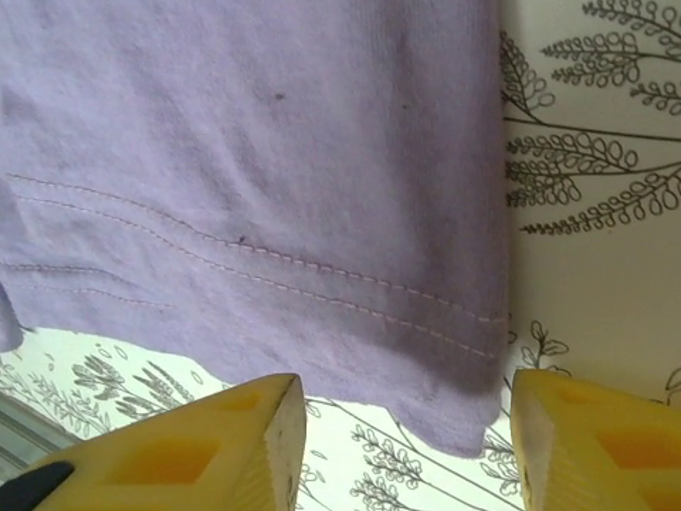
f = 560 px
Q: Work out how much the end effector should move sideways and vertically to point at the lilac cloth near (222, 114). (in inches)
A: Shift it 1.4 in to the left and 1.5 in up.
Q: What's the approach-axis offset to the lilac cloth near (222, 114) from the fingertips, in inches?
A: Something like 1.3 in.
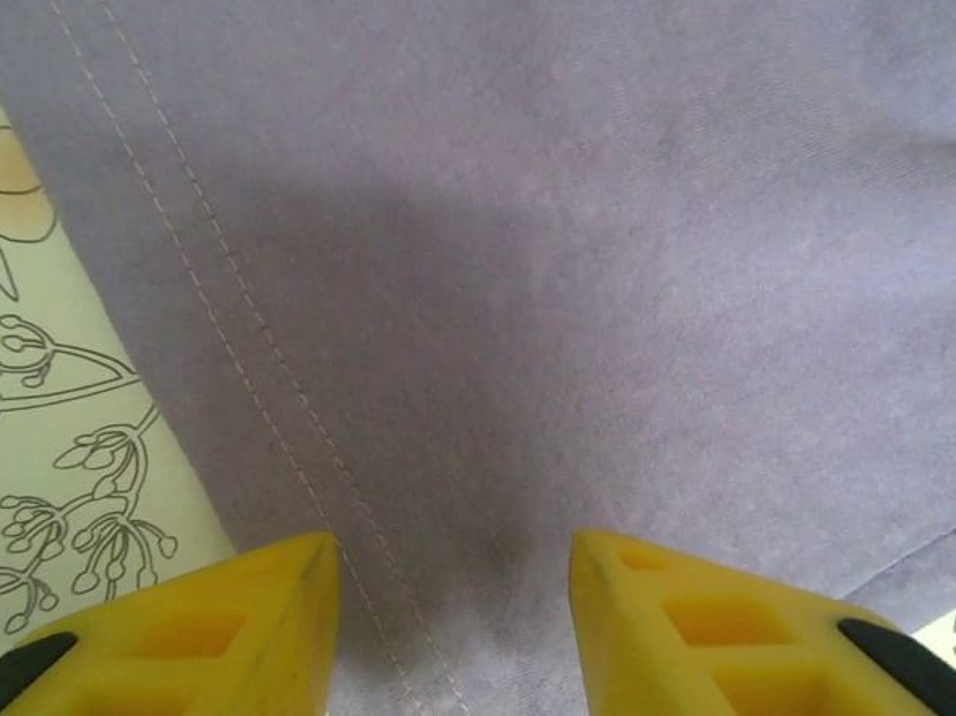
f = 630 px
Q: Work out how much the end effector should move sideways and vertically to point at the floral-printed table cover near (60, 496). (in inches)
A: Shift it 2.4 in to the left and 0.2 in up.
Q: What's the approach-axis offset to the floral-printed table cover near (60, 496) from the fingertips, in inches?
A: Something like 0.3 in.
